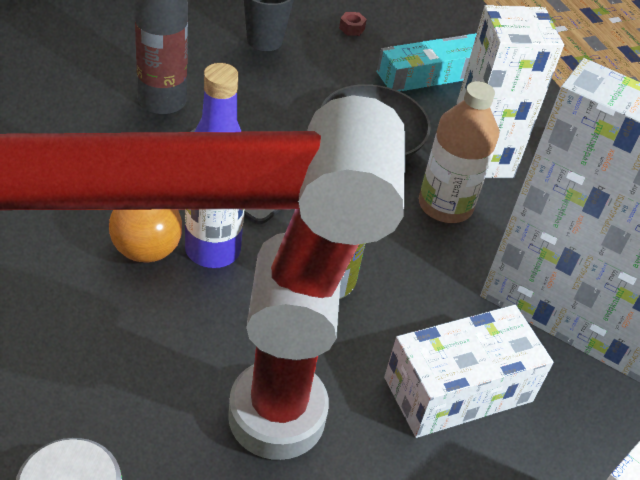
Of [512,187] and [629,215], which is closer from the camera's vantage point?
[629,215]

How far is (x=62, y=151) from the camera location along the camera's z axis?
60.8cm

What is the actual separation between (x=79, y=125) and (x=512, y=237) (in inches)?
20.75

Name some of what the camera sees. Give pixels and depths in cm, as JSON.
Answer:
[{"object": "box", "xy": [515, 74], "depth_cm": 99.9}]

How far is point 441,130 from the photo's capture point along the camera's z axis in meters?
0.983

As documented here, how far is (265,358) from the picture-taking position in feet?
2.465

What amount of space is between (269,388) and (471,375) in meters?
0.186

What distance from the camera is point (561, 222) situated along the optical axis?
2.832 feet

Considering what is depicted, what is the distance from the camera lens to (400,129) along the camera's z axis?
0.625m

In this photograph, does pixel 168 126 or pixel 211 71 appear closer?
pixel 211 71

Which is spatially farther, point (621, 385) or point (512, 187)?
point (512, 187)

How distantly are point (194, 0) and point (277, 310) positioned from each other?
2.441 feet

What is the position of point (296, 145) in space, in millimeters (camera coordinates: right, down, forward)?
(-15, -62, 600)

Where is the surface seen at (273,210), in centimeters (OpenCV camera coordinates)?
(-5.2, -3.3, 102.3)

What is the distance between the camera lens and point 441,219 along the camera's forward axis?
3.449ft

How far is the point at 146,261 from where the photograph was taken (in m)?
0.941

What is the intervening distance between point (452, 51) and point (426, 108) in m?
0.091

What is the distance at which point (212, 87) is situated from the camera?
813mm
